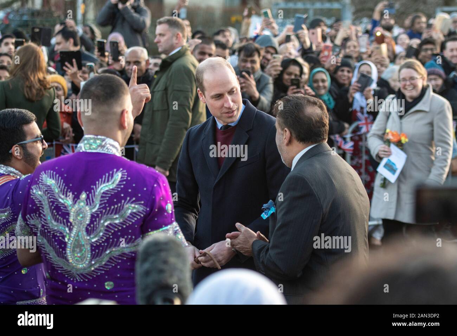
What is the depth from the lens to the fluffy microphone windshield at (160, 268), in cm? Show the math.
Opposite edges: (163, 233), (163, 304)
Physical span across the line of sight ≈ 16.5 cm
Span in the image = 304 - 233 = 71 px
Focal length ≈ 580 px
Depth = focal length · physical span / span in the image = 580 · 16.5 / 71 = 134.8 cm
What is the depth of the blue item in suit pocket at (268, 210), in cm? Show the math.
Opposite edges: (260, 215), (274, 203)
Physical span across the line of sight ≈ 10.2 cm
Span in the image = √((274 - 260)² + (215 - 203)²) = 18 px
Depth = focal length · physical span / span in the image = 580 · 10.2 / 18 = 328.7 cm
